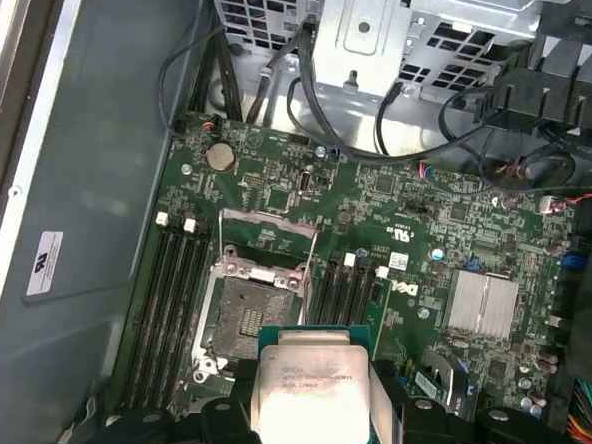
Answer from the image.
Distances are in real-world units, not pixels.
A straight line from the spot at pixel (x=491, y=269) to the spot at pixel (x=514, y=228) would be 1.4 inches long.
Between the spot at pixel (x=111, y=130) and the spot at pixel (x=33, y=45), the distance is 2.7 inches.
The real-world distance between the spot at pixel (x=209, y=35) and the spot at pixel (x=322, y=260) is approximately 7.2 inches.
